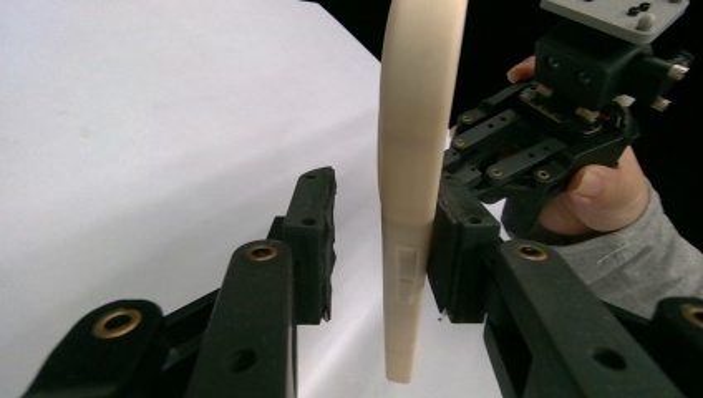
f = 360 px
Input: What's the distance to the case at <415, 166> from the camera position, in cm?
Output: Looks like 7 cm.
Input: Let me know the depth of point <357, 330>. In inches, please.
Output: 10 in or so.
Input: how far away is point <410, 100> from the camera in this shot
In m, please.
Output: About 0.06 m from the camera.
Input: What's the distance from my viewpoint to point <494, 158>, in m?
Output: About 0.22 m from the camera.
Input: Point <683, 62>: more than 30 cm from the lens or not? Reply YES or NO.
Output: NO
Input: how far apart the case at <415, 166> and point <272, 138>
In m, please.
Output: Somewhere around 0.27 m.
